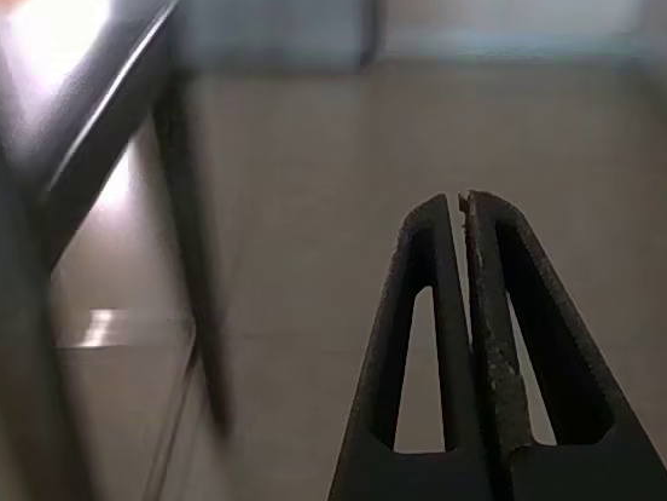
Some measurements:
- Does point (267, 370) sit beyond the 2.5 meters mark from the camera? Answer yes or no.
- No.
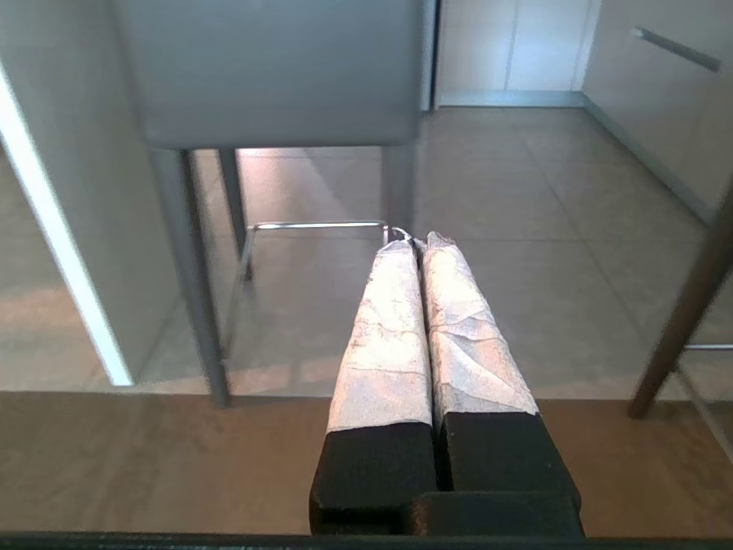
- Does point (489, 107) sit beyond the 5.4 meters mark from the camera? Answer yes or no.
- No.
